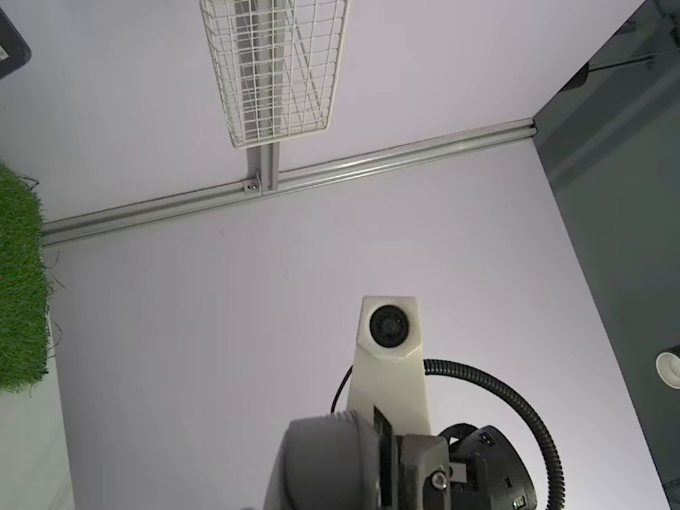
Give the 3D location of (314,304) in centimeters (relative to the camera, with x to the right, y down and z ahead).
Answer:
(-4.8, 8.5, 82.4)

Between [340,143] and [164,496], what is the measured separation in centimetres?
62.2

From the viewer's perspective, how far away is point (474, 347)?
2.775 feet

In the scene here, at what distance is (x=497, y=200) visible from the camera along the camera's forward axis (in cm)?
92.6

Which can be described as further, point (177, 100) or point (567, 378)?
point (567, 378)

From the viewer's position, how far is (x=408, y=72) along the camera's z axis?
2.251ft

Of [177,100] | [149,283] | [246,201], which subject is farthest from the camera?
[246,201]

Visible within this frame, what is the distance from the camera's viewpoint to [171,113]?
61.3cm

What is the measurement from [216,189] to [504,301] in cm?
57.0

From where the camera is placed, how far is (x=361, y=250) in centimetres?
86.0

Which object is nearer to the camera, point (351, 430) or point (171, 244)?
point (351, 430)

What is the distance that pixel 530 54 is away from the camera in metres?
0.739

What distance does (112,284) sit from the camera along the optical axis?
784mm

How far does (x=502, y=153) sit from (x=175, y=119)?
0.645 metres

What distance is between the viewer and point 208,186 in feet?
2.711

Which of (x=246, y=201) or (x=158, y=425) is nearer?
(x=158, y=425)

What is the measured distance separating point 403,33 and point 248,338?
0.506 meters

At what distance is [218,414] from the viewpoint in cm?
75.6

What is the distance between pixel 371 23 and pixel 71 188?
49.9 cm

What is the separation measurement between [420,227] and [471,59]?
0.957 feet

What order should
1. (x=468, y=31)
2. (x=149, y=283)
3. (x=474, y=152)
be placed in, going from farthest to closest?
1. (x=474, y=152)
2. (x=149, y=283)
3. (x=468, y=31)

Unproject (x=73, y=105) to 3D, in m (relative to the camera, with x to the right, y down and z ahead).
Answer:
(-0.317, -0.165, 0.542)

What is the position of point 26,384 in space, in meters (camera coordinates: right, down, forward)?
(-0.394, 0.152, 0.555)
